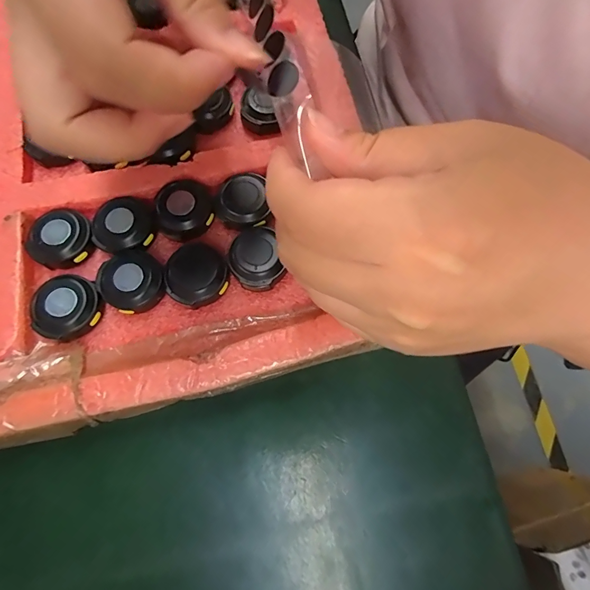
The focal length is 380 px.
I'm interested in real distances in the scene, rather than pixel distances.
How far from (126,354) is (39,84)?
0.359 ft

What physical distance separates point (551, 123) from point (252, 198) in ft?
0.473

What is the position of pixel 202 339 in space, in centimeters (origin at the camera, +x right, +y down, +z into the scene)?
(-4.3, 2.1, 17.7)

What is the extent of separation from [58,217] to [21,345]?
6.4 centimetres

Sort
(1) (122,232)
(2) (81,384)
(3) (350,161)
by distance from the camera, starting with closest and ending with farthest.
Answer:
(3) (350,161) < (2) (81,384) < (1) (122,232)

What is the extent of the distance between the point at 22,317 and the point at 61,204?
0.193ft

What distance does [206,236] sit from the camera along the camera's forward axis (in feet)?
0.654

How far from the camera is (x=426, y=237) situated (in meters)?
0.095

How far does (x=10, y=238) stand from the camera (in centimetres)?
18.7

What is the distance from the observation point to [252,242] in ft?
0.605

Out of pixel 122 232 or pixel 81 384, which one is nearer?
pixel 81 384

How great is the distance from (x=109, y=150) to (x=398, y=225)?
0.333 ft

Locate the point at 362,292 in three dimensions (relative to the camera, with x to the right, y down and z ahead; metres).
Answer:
(0.020, -0.001, 0.115)

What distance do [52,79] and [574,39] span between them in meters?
0.197

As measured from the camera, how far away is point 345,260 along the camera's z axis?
11.1 cm

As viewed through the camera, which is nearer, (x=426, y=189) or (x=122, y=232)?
(x=426, y=189)

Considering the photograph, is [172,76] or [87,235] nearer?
[172,76]

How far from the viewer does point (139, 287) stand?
0.587ft

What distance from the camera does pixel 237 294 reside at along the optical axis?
189mm

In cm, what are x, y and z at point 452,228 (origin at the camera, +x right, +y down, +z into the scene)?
(3.9, -1.6, 9.4)

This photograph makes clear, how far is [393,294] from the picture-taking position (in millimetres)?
108

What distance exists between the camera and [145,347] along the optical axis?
179 millimetres

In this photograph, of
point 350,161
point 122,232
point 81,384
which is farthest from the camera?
point 122,232
